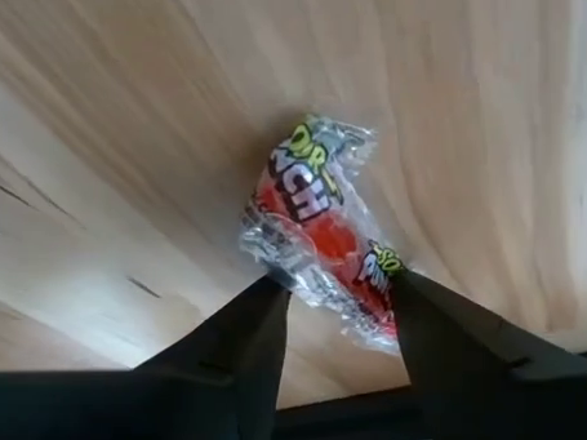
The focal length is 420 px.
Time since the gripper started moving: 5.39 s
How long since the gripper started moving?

5.39 s

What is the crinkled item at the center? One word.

Wrapper

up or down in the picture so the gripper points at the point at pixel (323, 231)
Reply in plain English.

It has to go up to point at the point at pixel (323, 231).

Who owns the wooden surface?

Can't tell from the photo.

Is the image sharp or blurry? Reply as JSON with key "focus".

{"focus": "blurry"}

